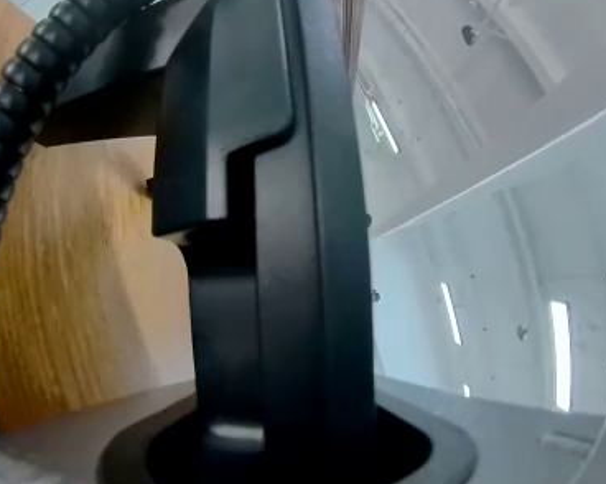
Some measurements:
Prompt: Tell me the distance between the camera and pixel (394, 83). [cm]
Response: The depth at pixel (394, 83) is 409 cm.

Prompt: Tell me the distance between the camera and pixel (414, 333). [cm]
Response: The depth at pixel (414, 333) is 503 cm.

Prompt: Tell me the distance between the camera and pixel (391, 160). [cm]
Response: The depth at pixel (391, 160) is 502 cm.

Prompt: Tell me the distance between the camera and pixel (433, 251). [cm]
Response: The depth at pixel (433, 251) is 486 cm.

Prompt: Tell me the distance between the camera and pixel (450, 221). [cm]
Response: The depth at pixel (450, 221) is 419 cm.

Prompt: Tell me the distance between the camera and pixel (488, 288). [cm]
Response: The depth at pixel (488, 288) is 369 cm.

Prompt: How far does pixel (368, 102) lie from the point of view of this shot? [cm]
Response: Pixel (368, 102) is at a depth of 468 cm.

